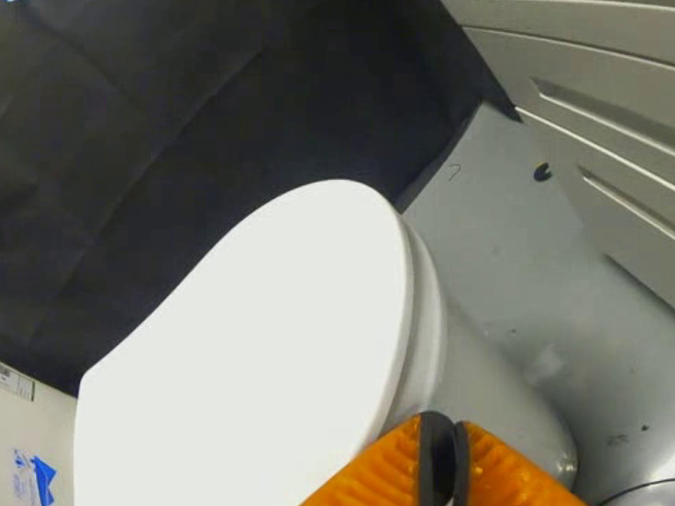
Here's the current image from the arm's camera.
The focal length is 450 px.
Can you measure point (642, 162) to the grey floor seen at (606, 369), in mm? Format: JSON -> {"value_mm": 300}
Along the viewing direction, how far away is point (94, 185), in mm? Format: JSON -> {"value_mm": 907}
Can you tell how much farther the camera is from the grey floor seen at (606, 369) than from point (642, 162), in mm? Format: JSON -> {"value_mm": 177}
Is it the case that point (162, 282) is closer to the camera than point (479, 255)? Format: JSON -> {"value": false}
Point (345, 170) or point (618, 100), farther from camera? Format: JSON -> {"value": "point (345, 170)"}
Depth to point (289, 141), please. Answer in mm. Format: JSON -> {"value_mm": 1009}
